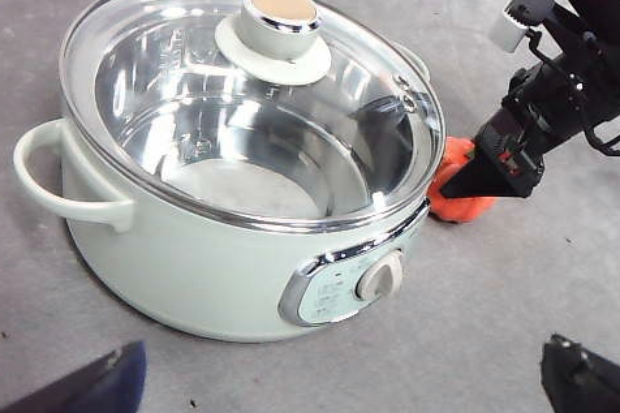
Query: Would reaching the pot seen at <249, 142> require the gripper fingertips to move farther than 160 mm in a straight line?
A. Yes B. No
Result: A
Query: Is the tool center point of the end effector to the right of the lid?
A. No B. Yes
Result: B
